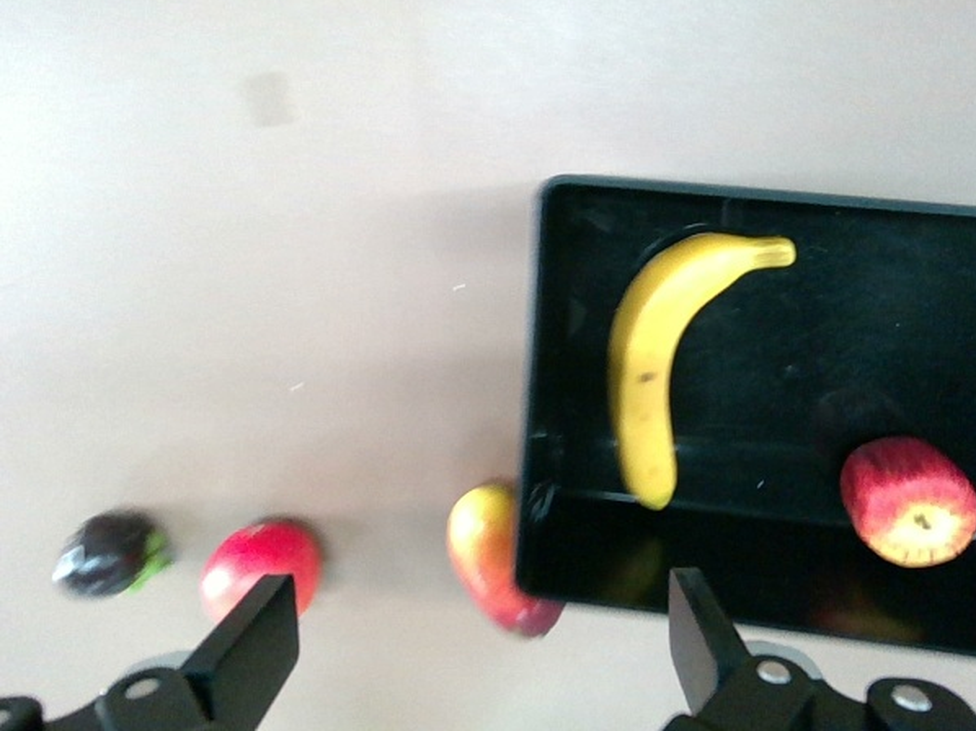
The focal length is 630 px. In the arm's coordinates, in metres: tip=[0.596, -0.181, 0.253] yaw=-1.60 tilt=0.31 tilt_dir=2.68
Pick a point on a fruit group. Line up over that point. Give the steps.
Fruit group: pixel (278, 547)
Spot straight below the gripper: (562, 301)
Offset right in the picture ≈ -0.204 m
Offset up in the picture ≈ -0.180 m
Picture right, in the arm's axes = (cos(yaw), sin(yaw)) = (cos(-1.60), sin(-1.60)) = (-0.029, -1.000)
Picture up, in the arm's axes = (-sin(yaw), cos(yaw)) = (1.000, -0.029)
Move = offset right × picture right + offset up × picture up = -0.204 × (-0.029, -1.000) + (-0.180) × (1.000, -0.029) = (-0.174, 0.209) m
Goal = tip + move = (0.596, -0.181) + (-0.174, 0.209) = (0.422, 0.028) m
Distance to move = √((-0.174)² + 0.209²) = 0.272 m
Lined up to begin with (within 0.02 m)? 0.272 ≥ 0.02, so no
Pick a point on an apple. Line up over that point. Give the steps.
Apple: pixel (911, 503)
Spot straight below the gripper: (562, 301)
Offset right in the picture ≈ 0.204 m
Offset up in the picture ≈ -0.100 m
Picture right, in the arm's axes = (cos(yaw), sin(yaw)) = (cos(-1.60), sin(-1.60)) = (-0.029, -1.000)
Picture up, in the arm's axes = (-sin(yaw), cos(yaw)) = (1.000, -0.029)
Move = offset right × picture right + offset up × picture up = 0.204 × (-0.029, -1.000) + (-0.100) × (1.000, -0.029) = (-0.106, -0.201) m
Goal = tip + move = (0.596, -0.181) + (-0.106, -0.201) = (0.490, -0.382) m
Distance to move = √((-0.106)² + (-0.201)²) = 0.227 m
Lined up to begin with (within 0.02 m)? 0.227 ≥ 0.02, so no
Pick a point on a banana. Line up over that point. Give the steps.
Banana: pixel (702, 265)
Spot straight below the gripper: (562, 301)
Offset right in the picture ≈ 0.079 m
Offset up in the picture ≈ 0.032 m
Picture right, in the arm's axes = (cos(yaw), sin(yaw)) = (cos(-1.60), sin(-1.60)) = (-0.029, -1.000)
Picture up, in the arm's axes = (-sin(yaw), cos(yaw)) = (1.000, -0.029)
Move = offset right × picture right + offset up × picture up = 0.079 × (-0.029, -1.000) + 0.032 × (1.000, -0.029) = (0.030, -0.080) m
Goal = tip + move = (0.596, -0.181) + (0.030, -0.080) = (0.626, -0.261) m
Distance to move = √(0.030² + (-0.080)²) = 0.085 m
Lined up to begin with (within 0.02 m)? 0.085 ≥ 0.02, so no
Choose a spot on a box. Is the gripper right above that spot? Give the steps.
Box: pixel (901, 323)
Spot straight below the gripper: (562, 301)
Offset right in the picture ≈ 0.206 m
Offset up in the picture ≈ -0.012 m
Picture right, in the arm's axes = (cos(yaw), sin(yaw)) = (cos(-1.60), sin(-1.60)) = (-0.029, -1.000)
Picture up, in the arm's axes = (-sin(yaw), cos(yaw)) = (1.000, -0.029)
Move = offset right × picture right + offset up × picture up = 0.206 × (-0.029, -1.000) + (-0.012) × (1.000, -0.029) = (-0.018, -0.206) m
Goal = tip + move = (0.596, -0.181) + (-0.018, -0.206) = (0.578, -0.387) m
Distance to move = √((-0.018)² + (-0.206)²) = 0.207 m
Lined up (within 0.02 m)? 0.207 ≥ 0.02, so no
